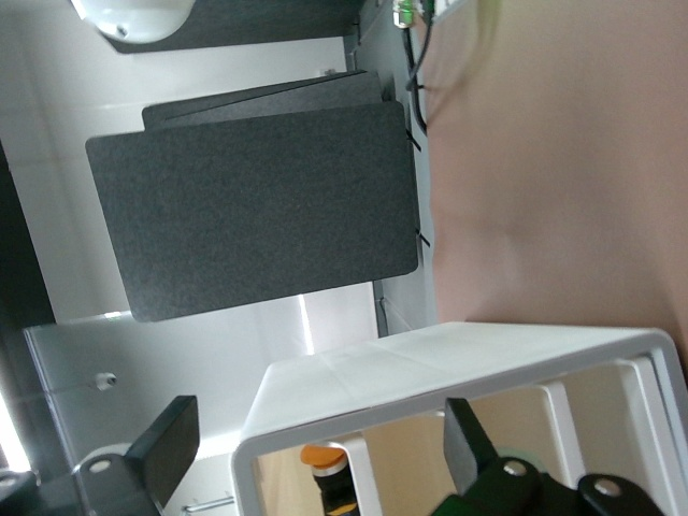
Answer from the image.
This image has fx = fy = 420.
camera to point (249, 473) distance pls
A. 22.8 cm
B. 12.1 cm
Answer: A
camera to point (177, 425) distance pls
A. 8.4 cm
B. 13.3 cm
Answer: B
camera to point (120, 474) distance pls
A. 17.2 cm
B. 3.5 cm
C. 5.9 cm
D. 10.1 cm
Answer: D
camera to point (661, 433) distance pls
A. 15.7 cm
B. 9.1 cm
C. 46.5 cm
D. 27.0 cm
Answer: D
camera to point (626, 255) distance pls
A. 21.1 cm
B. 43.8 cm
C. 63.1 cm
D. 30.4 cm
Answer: D
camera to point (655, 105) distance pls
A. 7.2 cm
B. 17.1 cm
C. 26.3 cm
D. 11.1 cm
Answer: C
